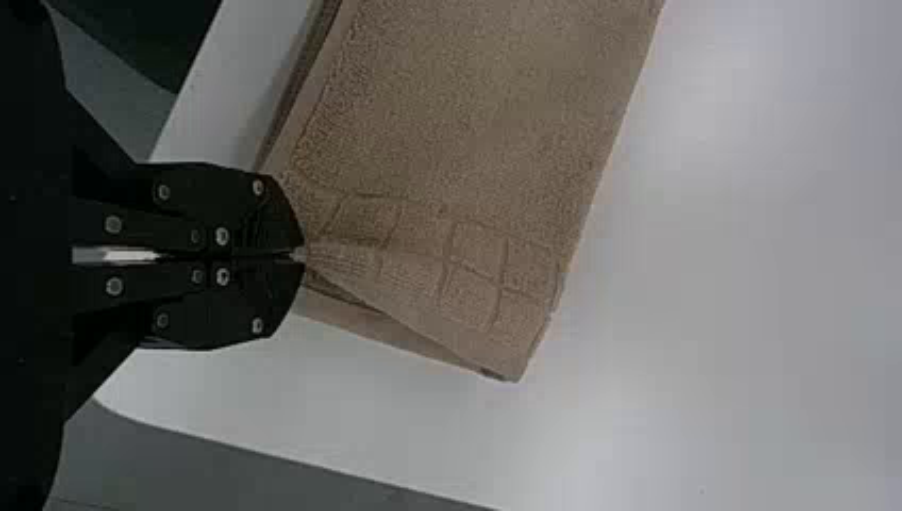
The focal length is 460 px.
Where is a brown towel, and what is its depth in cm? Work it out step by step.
Location: (437, 158)
Edge pixels: (300, 91), (592, 196)
Apparent span = sqrt((592 - 300)^2 + (196 - 91)^2) = 310 px
Physical span ≈ 16.3 cm
Distance from the camera = focal length * physical span / apparent span = 460 * 16.3 / 310 = 24.2 cm
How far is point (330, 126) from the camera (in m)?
0.219
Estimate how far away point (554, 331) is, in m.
0.265
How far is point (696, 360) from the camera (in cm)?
29.7
